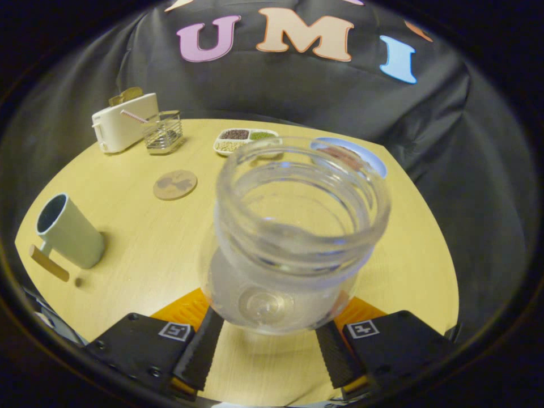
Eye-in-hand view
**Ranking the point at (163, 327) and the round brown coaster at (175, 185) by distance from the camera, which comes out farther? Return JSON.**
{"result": "round brown coaster at (175, 185)"}

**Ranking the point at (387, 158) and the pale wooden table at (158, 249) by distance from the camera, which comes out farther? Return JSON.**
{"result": "point at (387, 158)"}

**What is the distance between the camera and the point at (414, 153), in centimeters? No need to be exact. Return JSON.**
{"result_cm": 60}

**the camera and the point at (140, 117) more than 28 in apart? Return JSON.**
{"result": false}

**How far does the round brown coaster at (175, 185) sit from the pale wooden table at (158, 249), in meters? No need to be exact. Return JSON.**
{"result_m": 0.14}

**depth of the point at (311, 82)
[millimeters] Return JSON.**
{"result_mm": 532}

